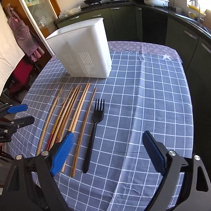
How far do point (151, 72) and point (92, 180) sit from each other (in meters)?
0.31

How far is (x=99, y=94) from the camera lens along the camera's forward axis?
255 millimetres

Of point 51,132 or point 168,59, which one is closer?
point 51,132

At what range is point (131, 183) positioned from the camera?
144mm

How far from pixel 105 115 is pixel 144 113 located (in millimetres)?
85

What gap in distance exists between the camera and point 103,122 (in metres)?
0.22

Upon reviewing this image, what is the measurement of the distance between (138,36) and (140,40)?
114mm

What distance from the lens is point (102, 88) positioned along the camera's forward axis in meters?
0.26

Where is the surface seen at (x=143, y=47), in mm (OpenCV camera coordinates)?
(146, -226, 320)

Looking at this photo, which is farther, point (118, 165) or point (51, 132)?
point (51, 132)

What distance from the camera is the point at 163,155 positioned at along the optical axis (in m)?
0.06

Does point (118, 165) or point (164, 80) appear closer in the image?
point (118, 165)

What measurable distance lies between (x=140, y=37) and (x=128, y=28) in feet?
0.87

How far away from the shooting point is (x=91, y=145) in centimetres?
19.6

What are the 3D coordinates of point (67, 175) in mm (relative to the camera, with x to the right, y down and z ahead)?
(-86, 158, 174)

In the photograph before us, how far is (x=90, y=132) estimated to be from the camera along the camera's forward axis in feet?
0.70

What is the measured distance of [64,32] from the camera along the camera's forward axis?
0.503 feet
